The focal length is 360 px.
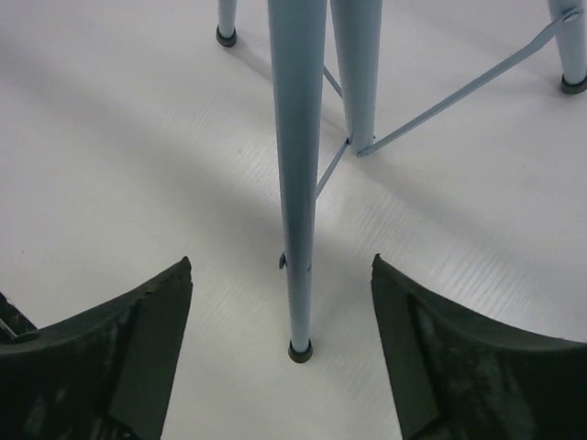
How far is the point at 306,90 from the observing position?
0.094 m

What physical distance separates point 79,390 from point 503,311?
0.959ft

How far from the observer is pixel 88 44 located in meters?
0.384

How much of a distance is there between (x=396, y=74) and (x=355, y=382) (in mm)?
265

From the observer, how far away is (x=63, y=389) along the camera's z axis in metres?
0.066

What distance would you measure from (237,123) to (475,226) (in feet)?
0.748

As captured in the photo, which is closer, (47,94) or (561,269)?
(561,269)

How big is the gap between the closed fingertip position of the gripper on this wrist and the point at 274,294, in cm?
17.0

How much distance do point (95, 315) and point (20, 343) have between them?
0.76 inches

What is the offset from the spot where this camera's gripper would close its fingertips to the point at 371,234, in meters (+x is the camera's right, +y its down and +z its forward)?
(0.069, -0.009, 0.154)

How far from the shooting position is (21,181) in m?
0.379

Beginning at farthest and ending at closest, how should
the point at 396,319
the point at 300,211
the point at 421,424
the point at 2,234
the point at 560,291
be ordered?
the point at 2,234 → the point at 560,291 → the point at 300,211 → the point at 396,319 → the point at 421,424

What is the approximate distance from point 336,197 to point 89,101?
11.03 inches

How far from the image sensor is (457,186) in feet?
0.967

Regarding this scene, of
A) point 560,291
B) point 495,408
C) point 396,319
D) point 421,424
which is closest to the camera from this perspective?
point 495,408

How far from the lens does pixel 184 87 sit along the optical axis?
1.161ft

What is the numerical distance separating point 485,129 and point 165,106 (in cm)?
29.5

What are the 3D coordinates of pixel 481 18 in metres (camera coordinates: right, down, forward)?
(0.160, -0.175, 0.307)

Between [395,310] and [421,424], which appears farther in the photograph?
[395,310]

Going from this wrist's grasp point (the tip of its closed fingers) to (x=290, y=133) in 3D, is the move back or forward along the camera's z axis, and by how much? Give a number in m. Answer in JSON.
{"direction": "back", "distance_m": 0.043}

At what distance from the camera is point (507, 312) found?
277 mm

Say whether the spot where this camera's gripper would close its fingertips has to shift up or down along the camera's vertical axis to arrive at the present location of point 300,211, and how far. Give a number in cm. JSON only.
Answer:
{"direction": "up", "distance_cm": 2.4}

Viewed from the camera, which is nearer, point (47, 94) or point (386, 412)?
point (386, 412)

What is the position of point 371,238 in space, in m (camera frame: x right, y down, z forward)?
(0.064, 0.014, 0.303)

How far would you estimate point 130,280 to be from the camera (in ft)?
1.119

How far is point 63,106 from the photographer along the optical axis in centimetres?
38.0

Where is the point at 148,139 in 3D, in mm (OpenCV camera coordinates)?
(-147, -81, 355)
